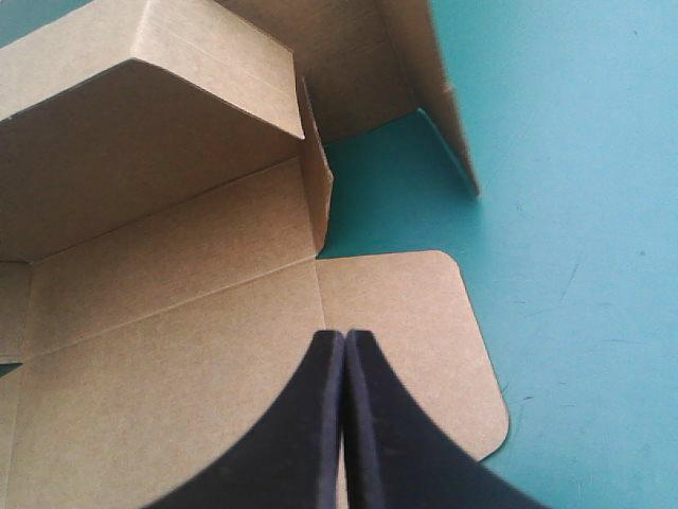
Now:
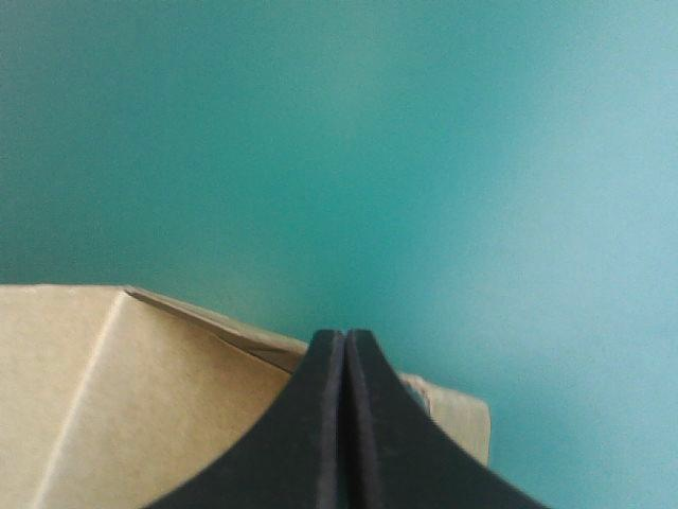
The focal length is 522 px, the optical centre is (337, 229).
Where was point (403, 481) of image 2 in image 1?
on the gripper
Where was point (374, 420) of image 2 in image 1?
on the gripper
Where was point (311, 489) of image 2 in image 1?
on the gripper
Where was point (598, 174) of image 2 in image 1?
out of view
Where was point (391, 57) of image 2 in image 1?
out of view
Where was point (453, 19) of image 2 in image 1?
out of view
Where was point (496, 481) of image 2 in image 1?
on the gripper
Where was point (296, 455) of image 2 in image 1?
on the gripper
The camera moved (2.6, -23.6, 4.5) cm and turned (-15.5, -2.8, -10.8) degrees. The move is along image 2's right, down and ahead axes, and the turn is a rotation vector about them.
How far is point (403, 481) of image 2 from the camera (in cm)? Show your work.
Match in image 1: it moves with the camera, so can't triangulate
Depth ≈ 6.5 cm
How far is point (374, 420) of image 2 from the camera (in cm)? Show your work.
Match in image 1: it moves with the camera, so can't triangulate
Depth ≈ 8.2 cm
